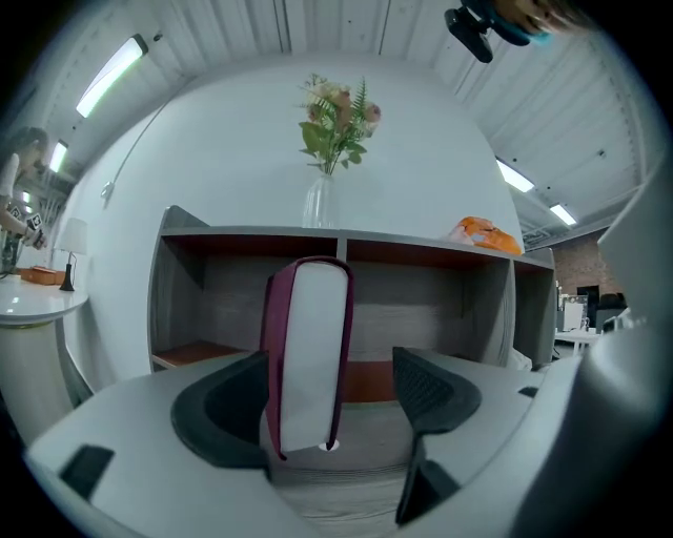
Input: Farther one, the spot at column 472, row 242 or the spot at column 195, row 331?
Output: spot at column 195, row 331
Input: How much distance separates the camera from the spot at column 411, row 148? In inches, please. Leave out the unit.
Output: 15.3
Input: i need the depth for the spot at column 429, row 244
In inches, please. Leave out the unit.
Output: 7.8
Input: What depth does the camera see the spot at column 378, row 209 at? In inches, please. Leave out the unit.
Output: 13.8
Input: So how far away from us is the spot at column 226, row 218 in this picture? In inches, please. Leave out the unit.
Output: 13.2
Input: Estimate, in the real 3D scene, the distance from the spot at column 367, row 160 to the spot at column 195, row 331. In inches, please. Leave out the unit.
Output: 23.3
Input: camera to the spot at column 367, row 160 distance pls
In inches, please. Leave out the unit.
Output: 14.6
